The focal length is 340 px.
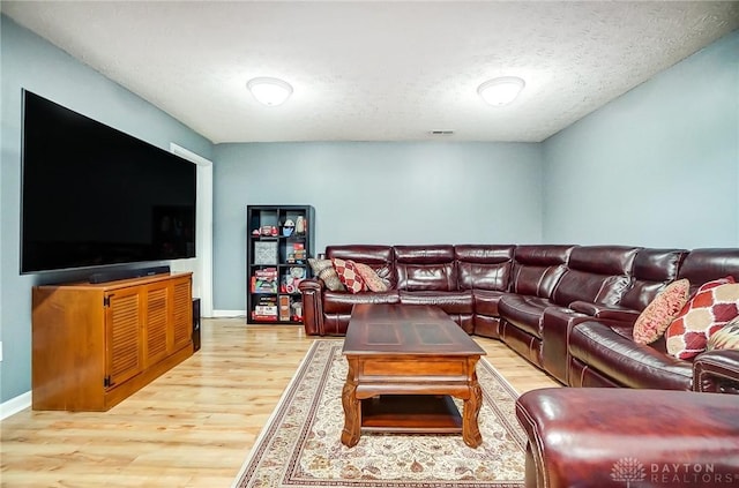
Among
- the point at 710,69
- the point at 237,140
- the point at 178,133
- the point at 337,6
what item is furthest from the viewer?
the point at 237,140

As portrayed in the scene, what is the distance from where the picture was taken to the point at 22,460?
1.62 meters

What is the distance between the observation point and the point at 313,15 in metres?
2.00

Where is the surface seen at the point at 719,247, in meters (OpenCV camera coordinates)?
(2.40, 0.02, 2.34)

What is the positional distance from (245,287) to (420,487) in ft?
12.3

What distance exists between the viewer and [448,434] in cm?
178

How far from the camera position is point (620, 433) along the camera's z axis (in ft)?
2.70

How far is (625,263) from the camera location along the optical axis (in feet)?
9.02

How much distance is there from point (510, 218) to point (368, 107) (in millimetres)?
2574

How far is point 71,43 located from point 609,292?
432cm

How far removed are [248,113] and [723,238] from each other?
4.09 metres

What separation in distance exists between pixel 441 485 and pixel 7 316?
256 cm

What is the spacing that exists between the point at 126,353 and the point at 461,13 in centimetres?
297

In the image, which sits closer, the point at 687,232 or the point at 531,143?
the point at 687,232

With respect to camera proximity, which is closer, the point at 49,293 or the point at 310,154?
the point at 49,293

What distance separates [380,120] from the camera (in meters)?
3.82

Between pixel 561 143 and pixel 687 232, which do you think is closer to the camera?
pixel 687 232

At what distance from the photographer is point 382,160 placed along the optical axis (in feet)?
15.4

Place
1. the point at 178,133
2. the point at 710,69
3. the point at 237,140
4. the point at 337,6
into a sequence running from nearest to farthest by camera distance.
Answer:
the point at 337,6, the point at 710,69, the point at 178,133, the point at 237,140

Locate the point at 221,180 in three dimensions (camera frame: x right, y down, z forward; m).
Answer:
(-2.03, -0.87, 4.70)

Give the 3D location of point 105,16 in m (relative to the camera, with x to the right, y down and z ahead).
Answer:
(-1.55, -1.34, 2.02)

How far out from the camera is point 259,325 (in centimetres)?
421

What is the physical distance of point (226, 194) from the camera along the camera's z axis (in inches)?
184
